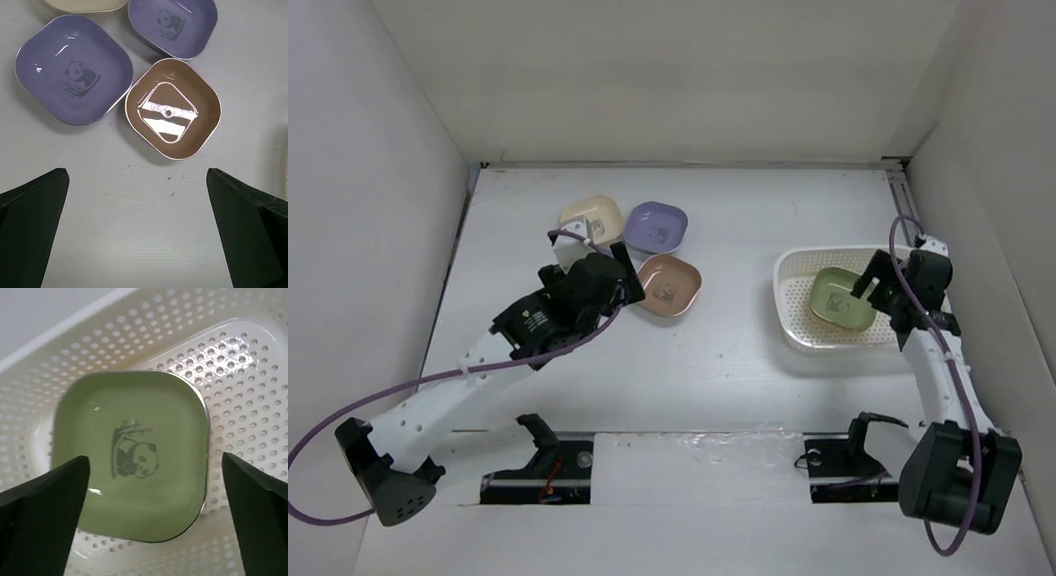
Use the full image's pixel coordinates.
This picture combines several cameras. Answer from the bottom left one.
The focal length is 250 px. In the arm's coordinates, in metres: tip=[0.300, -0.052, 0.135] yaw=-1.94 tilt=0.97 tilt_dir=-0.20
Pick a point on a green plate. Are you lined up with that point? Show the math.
Green plate: at (128, 488)
Where the gripper would land, going straight down: (181, 455)
Offset right in the picture ≈ -0.053 m
Offset up in the picture ≈ -0.034 m
Picture right, in the arm's axes = (cos(yaw), sin(yaw)) = (cos(-1.94), sin(-1.94)) = (-0.361, -0.933)
Picture up, in the arm's axes = (-sin(yaw), cos(yaw)) = (0.933, -0.361)
Move = offset right × picture right + offset up × picture up = -0.053 × (-0.361, -0.933) + (-0.034) × (0.933, -0.361) = (-0.013, 0.062) m
Goal = tip + move = (0.300, -0.052) + (-0.013, 0.062) = (0.287, 0.010) m
Length of the move = √((-0.013)² + 0.062²) = 0.063 m
Lined up (within 0.02 m)? 0.063 ≥ 0.02, so no
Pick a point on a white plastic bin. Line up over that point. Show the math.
White plastic bin: at (263, 388)
Where the gripper would land, going straight down: (181, 455)
Offset right in the picture ≈ 0.078 m
Offset up in the picture ≈ 0.064 m
Picture right, in the arm's axes = (cos(yaw), sin(yaw)) = (cos(-1.94), sin(-1.94)) = (-0.361, -0.933)
Picture up, in the arm's axes = (-sin(yaw), cos(yaw)) = (0.933, -0.361)
Move = offset right × picture right + offset up × picture up = 0.078 × (-0.361, -0.933) + 0.064 × (0.933, -0.361) = (0.032, -0.096) m
Goal = tip + move = (0.300, -0.052) + (0.032, -0.096) = (0.332, -0.148) m
Length of the move = √(0.032² + (-0.096)²) = 0.101 m
Lined up before moving (within 0.02 m)? 0.101 ≥ 0.02, so no
